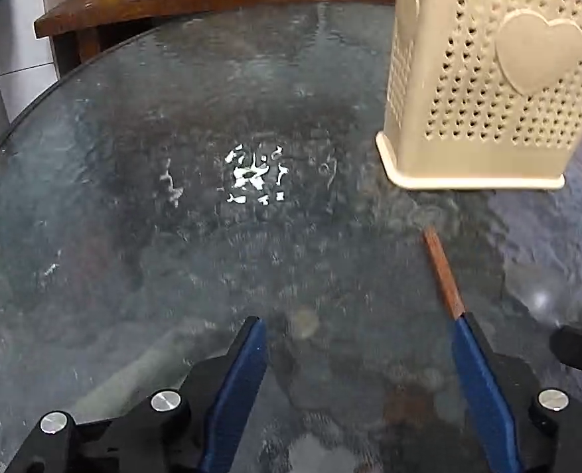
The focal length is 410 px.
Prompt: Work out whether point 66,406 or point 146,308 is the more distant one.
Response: point 146,308

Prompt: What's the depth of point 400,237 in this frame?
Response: 21.5 centimeters

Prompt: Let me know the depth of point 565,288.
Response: 18.5 centimeters

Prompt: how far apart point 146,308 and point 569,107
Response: 26.1 centimeters

